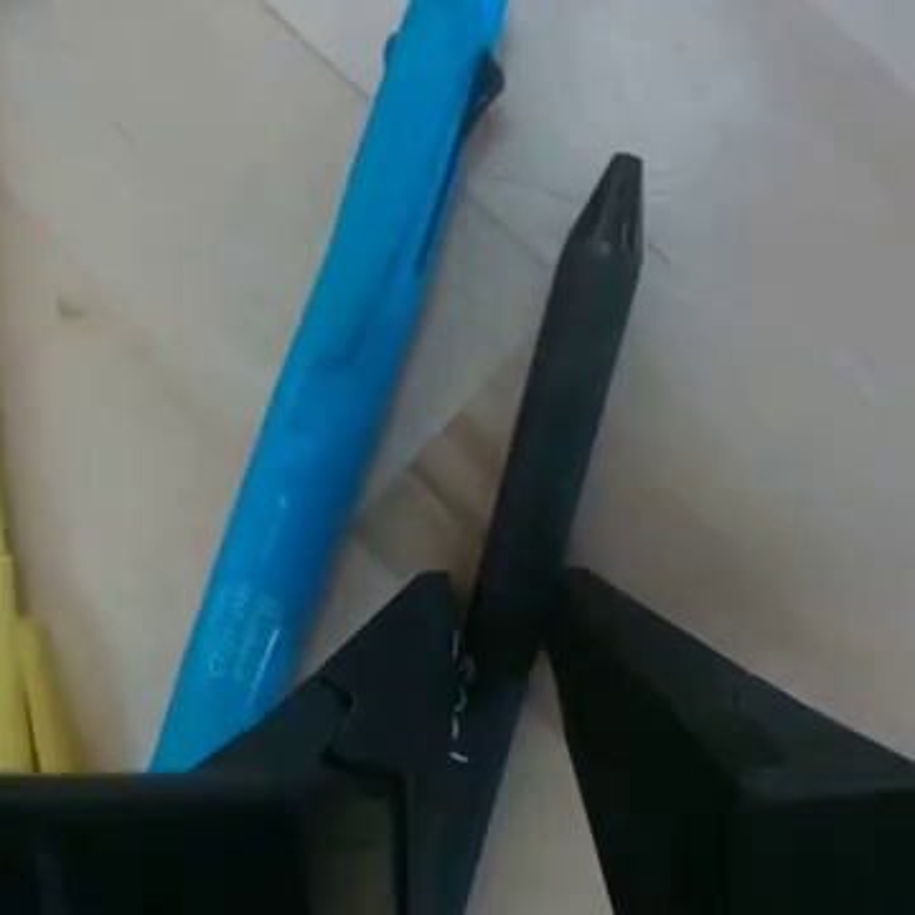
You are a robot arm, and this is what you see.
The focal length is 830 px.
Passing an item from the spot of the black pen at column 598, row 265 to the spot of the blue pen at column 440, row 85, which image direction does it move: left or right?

Left.

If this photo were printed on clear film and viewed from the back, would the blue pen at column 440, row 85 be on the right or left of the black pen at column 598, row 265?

Right.

